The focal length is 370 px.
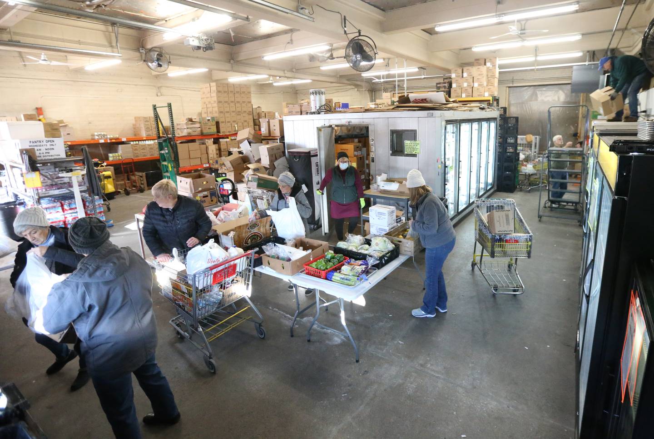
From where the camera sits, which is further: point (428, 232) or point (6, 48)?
point (6, 48)

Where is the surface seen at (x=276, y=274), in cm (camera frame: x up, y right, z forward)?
(-53, -49, 359)

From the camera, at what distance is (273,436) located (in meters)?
2.80

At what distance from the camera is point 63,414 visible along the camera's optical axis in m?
3.15

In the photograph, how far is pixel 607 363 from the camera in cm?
178

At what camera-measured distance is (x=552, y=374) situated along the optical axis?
3312mm

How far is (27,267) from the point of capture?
296 cm

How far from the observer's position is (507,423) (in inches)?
110

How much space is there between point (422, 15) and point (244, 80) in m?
12.4

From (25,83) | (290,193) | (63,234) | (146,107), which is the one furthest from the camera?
(146,107)

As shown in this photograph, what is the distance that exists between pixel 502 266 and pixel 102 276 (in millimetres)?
5237

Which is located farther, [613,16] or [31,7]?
[613,16]

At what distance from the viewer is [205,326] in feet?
13.8

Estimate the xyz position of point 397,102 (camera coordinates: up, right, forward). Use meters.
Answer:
(2.41, 1.44, 7.59)

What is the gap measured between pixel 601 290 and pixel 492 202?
14.0ft

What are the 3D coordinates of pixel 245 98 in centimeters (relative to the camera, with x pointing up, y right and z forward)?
(452, -306, 1389)

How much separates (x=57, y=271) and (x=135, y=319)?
131 cm

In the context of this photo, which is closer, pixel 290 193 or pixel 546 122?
pixel 290 193

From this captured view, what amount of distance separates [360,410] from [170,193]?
2691 mm

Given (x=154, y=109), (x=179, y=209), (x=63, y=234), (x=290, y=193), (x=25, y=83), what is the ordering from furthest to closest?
(x=25, y=83) → (x=154, y=109) → (x=290, y=193) → (x=179, y=209) → (x=63, y=234)

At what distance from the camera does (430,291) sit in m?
4.16

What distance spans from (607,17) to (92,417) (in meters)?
11.9

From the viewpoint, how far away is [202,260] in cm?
327
